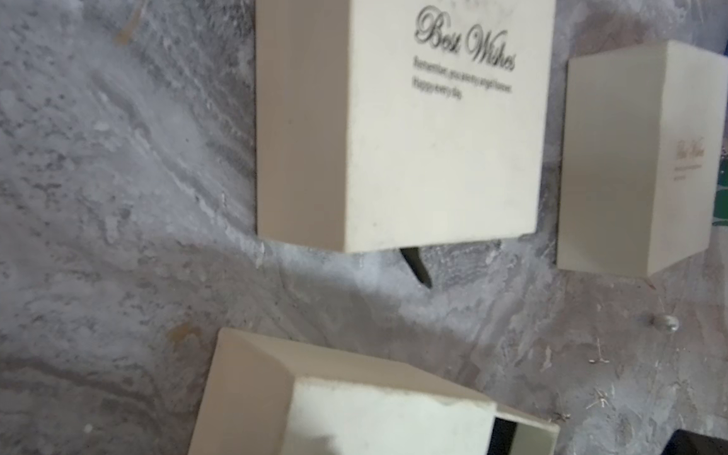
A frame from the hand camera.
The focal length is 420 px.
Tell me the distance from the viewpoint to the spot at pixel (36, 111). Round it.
7 centimeters
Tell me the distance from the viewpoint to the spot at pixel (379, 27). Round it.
9 centimeters
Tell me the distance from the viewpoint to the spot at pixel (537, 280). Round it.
22 centimeters
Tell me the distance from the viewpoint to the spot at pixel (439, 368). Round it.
17 centimeters
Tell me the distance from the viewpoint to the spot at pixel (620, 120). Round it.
21 centimeters
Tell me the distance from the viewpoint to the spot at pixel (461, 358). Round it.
18 centimeters
